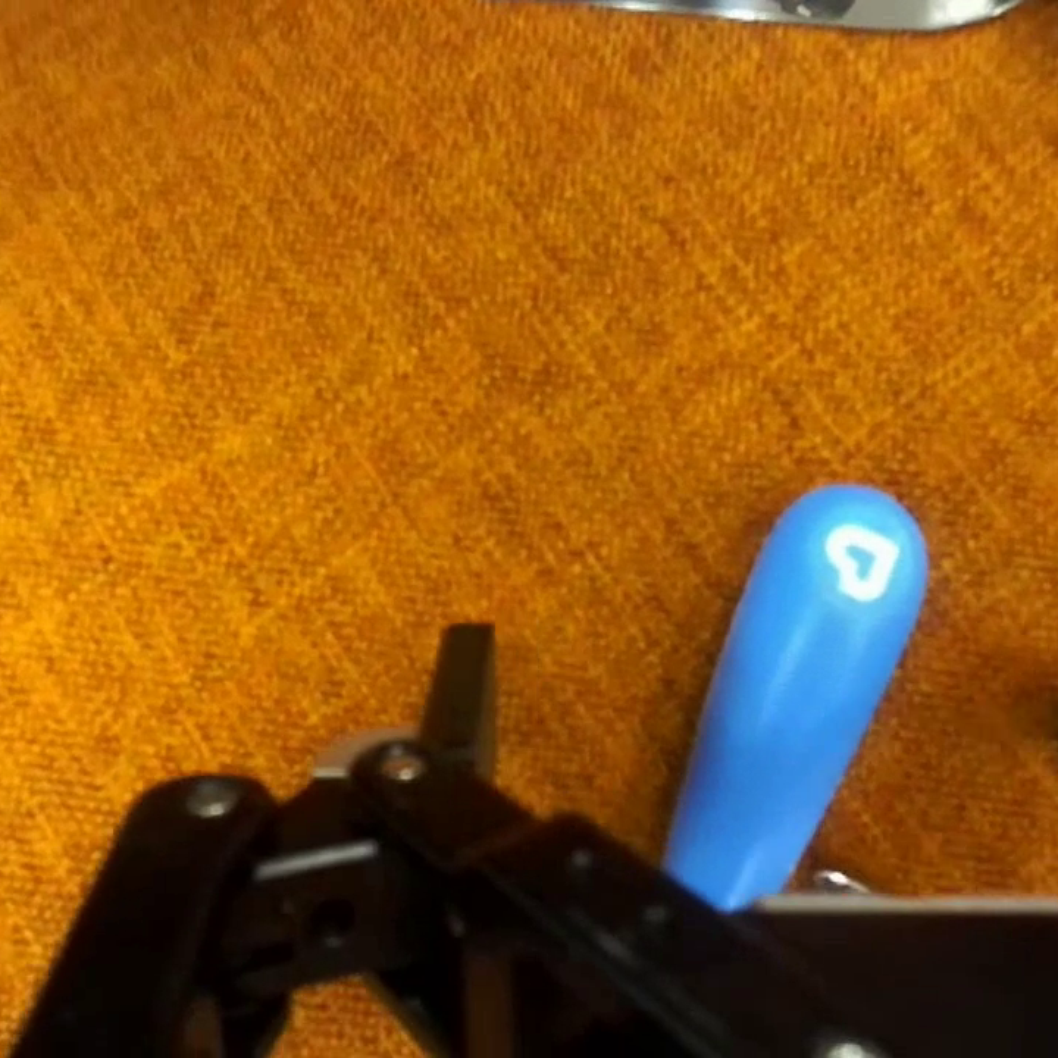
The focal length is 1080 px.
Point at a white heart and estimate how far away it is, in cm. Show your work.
Position in the image: (886, 559)
Opposite edges: (824, 545), (891, 578)
Span in the image = sqrt((891 - 824)**2 + (578 - 545)**2) = 75 px
Actual span ~ 1.0 cm
Distance = focal length * actual span / span in the image = 1080 * 1.0 / 75 = 14.4 cm
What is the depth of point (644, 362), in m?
0.174
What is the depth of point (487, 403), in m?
0.175
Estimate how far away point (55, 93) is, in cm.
19.2
